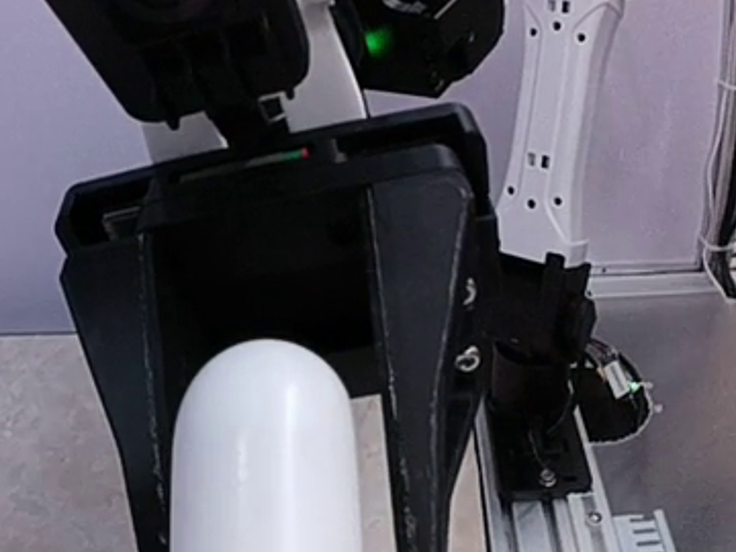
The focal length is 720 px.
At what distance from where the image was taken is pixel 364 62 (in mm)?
243

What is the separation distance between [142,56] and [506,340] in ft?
1.398

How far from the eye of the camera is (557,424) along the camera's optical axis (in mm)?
535

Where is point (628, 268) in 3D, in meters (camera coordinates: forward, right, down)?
(0.752, 0.283, -0.009)

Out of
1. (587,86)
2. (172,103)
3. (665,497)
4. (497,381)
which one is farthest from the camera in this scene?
(497,381)

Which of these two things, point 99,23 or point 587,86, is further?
point 587,86

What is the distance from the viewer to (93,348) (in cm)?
13.0

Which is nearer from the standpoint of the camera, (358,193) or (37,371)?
(358,193)

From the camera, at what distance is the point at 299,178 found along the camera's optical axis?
0.151 meters

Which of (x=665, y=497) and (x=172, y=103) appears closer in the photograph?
(x=172, y=103)

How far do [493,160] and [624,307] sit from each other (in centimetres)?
19.5

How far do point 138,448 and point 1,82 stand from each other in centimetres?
66.5

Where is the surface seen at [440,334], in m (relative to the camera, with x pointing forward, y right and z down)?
(0.123, 0.012, 0.010)

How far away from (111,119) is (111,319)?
60.3 cm

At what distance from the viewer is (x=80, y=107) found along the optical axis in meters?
0.666

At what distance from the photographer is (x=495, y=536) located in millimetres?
470

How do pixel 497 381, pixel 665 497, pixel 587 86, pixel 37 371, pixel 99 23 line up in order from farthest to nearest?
pixel 37 371, pixel 497 381, pixel 665 497, pixel 587 86, pixel 99 23

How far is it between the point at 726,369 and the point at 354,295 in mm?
554

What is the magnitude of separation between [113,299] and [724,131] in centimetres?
68.8

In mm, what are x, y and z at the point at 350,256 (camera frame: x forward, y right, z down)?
(159, -4, -4)

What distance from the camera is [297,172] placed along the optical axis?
152 millimetres

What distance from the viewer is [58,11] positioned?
9.8 centimetres

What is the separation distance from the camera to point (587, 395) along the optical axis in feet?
1.925
